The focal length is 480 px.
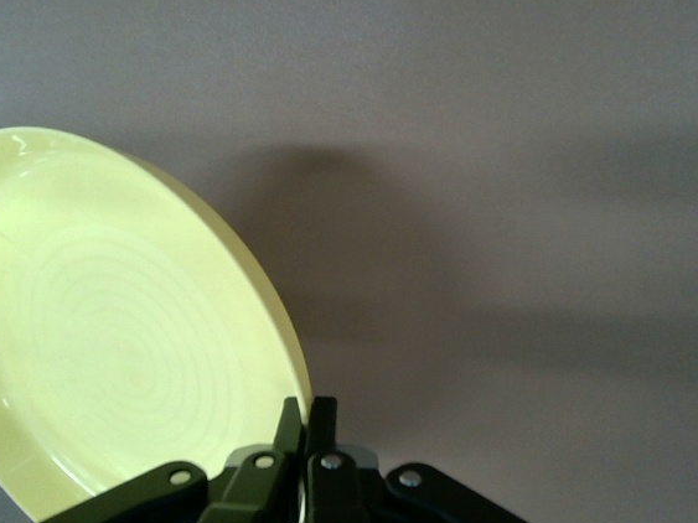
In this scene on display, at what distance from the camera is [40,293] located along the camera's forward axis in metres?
0.189

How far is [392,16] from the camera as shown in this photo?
0.217 m

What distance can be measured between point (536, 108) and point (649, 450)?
0.187m

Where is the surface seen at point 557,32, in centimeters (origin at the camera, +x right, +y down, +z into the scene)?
(8.9, -9.8, 20.2)

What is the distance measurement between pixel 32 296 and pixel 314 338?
0.143 m

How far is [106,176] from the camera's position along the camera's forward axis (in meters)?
0.155

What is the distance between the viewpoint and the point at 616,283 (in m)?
0.229

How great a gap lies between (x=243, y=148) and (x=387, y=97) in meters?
0.082

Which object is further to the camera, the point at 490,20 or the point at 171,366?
the point at 490,20

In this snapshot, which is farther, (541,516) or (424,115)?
(541,516)

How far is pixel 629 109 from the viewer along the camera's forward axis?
20.4 cm

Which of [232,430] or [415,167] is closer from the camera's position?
[232,430]

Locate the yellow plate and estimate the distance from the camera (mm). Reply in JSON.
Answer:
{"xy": [107, 340], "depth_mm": 186}

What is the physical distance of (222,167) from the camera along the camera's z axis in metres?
0.263

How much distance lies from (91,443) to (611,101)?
0.273 m

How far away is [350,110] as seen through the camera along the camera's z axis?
235 millimetres

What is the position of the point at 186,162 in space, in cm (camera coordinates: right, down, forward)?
(-9.1, -5.6, 26.8)

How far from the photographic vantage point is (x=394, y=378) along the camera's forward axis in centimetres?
27.6
